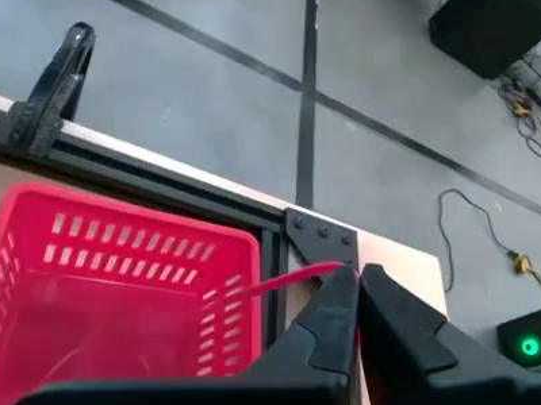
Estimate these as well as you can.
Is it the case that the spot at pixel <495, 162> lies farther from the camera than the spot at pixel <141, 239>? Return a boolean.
true
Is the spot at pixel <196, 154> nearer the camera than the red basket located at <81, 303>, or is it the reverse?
the red basket located at <81, 303>
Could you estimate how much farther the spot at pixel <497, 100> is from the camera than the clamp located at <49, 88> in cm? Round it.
271 cm
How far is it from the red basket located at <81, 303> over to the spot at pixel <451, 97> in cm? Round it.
277 cm
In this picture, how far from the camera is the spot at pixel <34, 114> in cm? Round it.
24 cm
